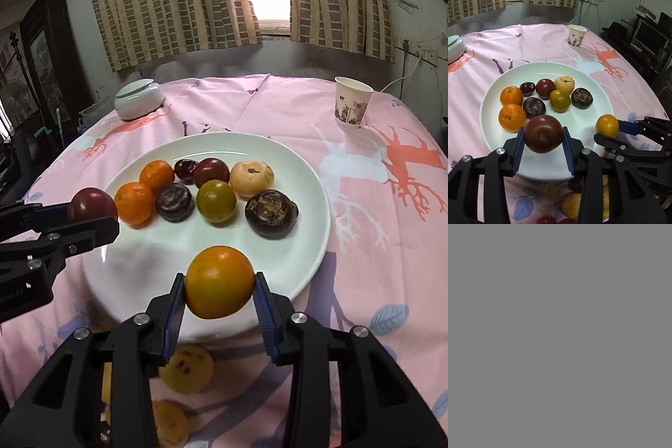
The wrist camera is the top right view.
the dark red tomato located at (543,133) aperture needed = 37 millimetres
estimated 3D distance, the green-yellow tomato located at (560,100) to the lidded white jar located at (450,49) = 427 millimetres
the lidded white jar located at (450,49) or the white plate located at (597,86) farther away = the lidded white jar
